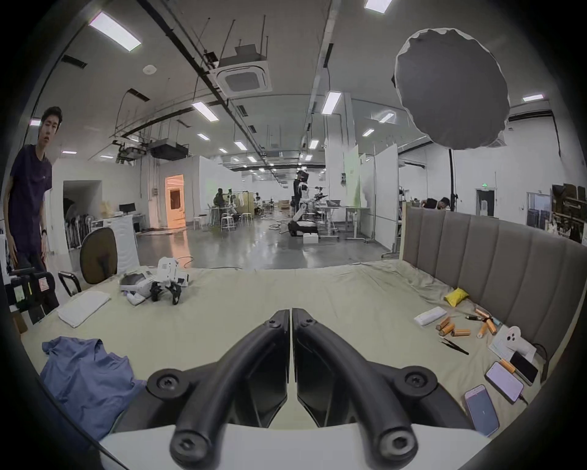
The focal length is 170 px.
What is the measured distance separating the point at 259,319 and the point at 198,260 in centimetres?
257.5

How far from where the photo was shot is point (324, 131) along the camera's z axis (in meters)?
5.552

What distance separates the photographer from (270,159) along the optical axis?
7239mm

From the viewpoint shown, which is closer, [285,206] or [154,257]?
[154,257]

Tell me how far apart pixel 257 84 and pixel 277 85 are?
8.792ft

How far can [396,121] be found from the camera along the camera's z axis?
17.645 feet

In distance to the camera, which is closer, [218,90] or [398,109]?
[218,90]

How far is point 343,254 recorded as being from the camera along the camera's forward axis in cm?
278.1

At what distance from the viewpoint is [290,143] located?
727.0cm

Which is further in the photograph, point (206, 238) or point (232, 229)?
point (232, 229)

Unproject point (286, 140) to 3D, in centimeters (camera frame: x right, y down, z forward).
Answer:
(-30.4, -431.8, 718.1)

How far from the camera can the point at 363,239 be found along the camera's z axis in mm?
3508

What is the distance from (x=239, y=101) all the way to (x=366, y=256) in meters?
6.724

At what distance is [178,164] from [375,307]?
805.1cm

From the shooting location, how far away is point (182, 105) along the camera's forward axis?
13.035 feet

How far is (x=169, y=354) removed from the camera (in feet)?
1.092

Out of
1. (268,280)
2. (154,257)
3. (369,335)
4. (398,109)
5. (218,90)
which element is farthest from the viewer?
(398,109)

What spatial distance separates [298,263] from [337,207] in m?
2.048

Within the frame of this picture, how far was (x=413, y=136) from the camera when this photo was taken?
5857 mm

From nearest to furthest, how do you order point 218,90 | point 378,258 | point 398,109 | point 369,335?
point 369,335
point 378,258
point 218,90
point 398,109

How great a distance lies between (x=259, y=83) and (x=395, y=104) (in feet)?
18.313

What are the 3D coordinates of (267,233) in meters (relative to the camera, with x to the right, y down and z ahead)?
(-0.731, -0.065, 4.746)

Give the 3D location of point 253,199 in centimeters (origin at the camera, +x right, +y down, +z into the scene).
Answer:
(-160.1, -143.0, 669.3)
